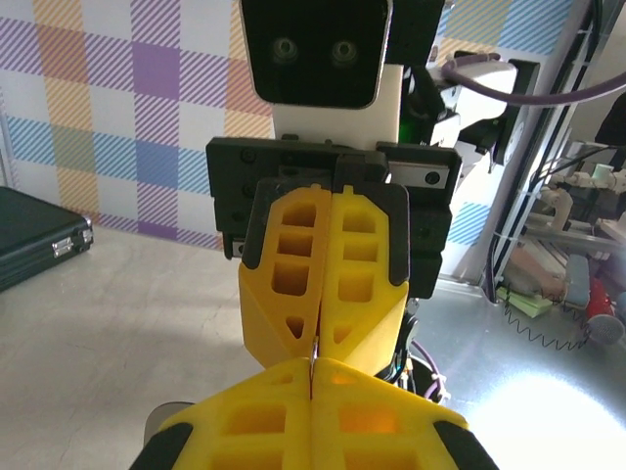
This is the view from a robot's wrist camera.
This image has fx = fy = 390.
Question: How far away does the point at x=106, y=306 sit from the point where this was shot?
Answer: I'd say 551 mm.

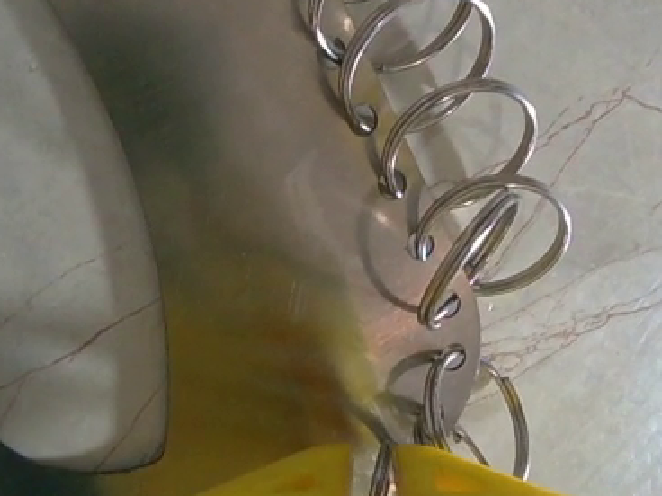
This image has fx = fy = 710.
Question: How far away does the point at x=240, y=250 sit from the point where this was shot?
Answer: I'd say 96 mm.

